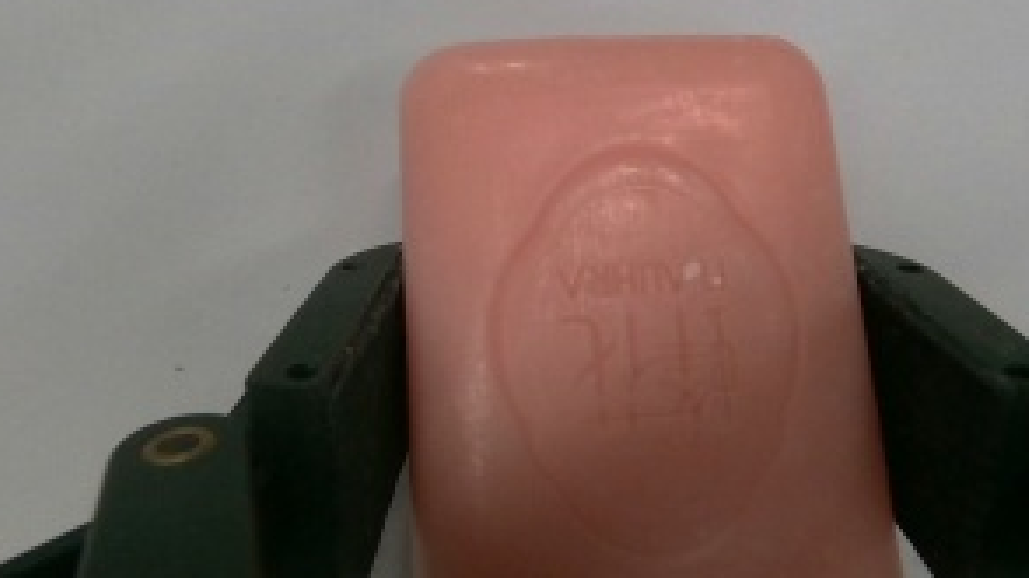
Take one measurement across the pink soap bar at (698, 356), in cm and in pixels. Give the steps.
Physical size: about 4.8 cm
Edge pixels: (409, 367), (864, 351)
Apparent size = sqrt((864 - 409)^2 + (367 - 351)^2) = 455 px
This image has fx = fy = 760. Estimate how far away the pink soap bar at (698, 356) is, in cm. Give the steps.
Depth = focal length * physical size / apparent size = 760 * 4.8 / 455 = 8.0 cm
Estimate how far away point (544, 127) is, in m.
0.082
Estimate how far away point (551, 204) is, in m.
0.080
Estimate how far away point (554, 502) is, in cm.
7.4
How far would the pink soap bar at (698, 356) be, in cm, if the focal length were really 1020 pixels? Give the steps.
Depth = focal length * physical size / apparent size = 1020 * 4.8 / 455 = 10.8 cm
